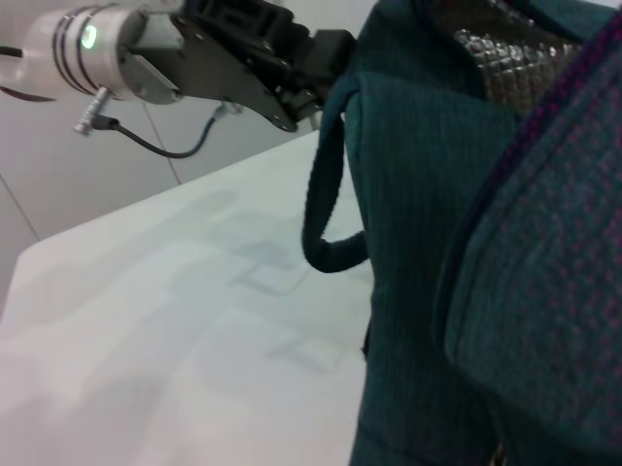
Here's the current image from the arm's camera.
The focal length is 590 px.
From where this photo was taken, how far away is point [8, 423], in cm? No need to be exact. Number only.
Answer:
40
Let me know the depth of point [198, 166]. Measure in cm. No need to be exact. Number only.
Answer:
132
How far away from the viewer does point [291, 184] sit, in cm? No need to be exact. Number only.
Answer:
62
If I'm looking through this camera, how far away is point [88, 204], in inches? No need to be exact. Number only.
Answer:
52
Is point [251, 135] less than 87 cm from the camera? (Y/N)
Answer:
N
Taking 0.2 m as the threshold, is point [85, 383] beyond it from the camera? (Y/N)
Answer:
Y
